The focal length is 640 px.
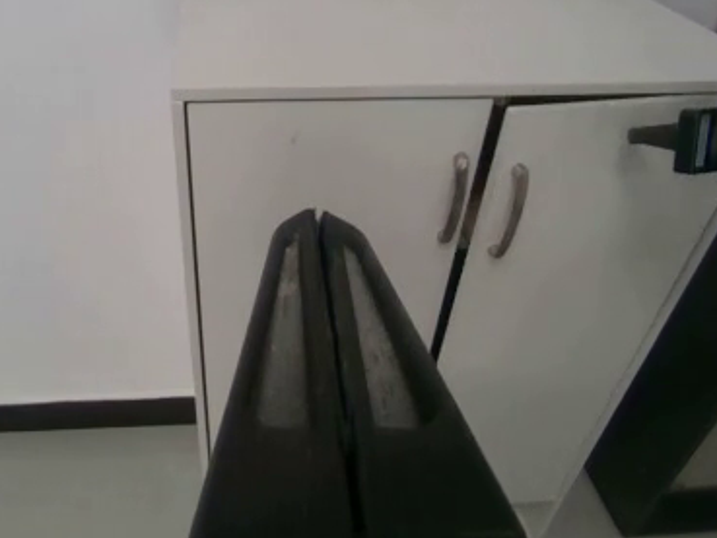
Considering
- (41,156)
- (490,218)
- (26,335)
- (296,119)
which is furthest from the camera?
(26,335)

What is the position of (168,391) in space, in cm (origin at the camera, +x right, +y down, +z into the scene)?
(-31.8, 20.4, 102.4)

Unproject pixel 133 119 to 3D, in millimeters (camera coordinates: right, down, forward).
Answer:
(-266, -177, 716)

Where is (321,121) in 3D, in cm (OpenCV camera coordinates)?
(-2.9, -11.0, 47.3)

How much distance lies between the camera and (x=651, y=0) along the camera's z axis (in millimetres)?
711

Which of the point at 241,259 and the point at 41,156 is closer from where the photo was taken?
the point at 241,259

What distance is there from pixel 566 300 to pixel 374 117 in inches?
11.88

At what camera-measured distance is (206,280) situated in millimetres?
538

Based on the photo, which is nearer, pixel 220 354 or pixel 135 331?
pixel 220 354

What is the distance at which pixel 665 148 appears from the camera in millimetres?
567

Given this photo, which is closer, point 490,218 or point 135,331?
point 490,218

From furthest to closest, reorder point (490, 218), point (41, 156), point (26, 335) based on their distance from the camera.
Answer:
1. point (26, 335)
2. point (41, 156)
3. point (490, 218)

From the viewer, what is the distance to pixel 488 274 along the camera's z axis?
619 mm

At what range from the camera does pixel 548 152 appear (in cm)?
54.4

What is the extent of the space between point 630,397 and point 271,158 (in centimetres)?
72.7

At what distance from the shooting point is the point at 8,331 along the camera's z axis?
0.88m

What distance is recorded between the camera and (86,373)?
964 mm

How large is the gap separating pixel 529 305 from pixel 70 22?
22.00 inches

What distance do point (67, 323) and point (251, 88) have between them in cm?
60.8

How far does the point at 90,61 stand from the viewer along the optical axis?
66.4cm

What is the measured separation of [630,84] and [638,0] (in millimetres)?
251

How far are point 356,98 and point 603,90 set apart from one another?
19.4 cm

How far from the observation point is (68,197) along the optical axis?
2.495 ft
